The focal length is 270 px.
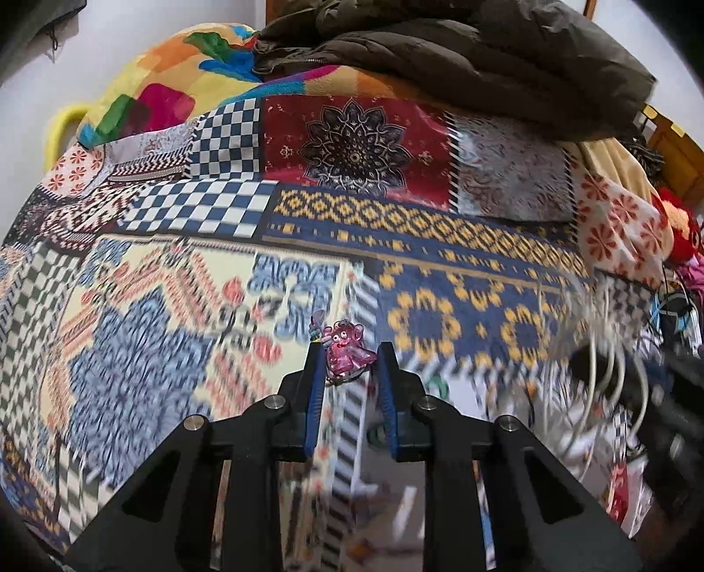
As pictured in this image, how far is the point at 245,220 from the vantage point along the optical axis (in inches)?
6.78

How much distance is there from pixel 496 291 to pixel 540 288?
45 millimetres

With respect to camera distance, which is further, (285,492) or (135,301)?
(135,301)

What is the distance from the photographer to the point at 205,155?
0.852 feet

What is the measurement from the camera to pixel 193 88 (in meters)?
0.29

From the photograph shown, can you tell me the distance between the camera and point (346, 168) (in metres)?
0.27

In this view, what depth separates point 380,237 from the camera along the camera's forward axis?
0.570 ft

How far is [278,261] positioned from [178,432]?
0.377ft

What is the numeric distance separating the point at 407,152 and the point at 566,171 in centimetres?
19.7

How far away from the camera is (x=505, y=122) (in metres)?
0.22

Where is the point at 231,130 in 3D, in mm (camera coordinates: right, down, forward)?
(-135, -171, 246)

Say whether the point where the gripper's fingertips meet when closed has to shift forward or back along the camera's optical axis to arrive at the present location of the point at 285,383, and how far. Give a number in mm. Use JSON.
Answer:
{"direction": "back", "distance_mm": 40}

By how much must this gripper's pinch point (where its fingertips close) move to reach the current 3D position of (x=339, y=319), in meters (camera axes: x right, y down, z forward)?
(-0.007, -0.016, 0.011)

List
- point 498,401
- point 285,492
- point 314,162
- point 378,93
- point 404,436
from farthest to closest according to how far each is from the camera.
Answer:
point 314,162
point 378,93
point 498,401
point 285,492
point 404,436

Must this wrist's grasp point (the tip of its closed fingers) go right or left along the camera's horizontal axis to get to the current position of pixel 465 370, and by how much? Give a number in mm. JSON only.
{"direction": "right", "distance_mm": 61}

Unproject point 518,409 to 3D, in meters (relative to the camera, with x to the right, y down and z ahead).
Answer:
(0.093, 0.071, 0.119)

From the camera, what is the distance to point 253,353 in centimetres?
12.7

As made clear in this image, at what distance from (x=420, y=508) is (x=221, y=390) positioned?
11.3 cm

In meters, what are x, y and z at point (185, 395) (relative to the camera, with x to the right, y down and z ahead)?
(-0.085, 0.057, 0.111)

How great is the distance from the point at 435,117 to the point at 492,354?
0.750 ft

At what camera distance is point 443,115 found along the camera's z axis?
0.23 meters

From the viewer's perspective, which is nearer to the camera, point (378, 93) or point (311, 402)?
point (311, 402)

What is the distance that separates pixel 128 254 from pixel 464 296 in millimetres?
242

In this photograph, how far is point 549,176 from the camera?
0.23 m

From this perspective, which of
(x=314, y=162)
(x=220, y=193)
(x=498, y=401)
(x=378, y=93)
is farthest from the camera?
(x=314, y=162)

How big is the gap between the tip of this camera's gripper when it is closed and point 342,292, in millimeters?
36

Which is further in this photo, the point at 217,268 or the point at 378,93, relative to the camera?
the point at 378,93
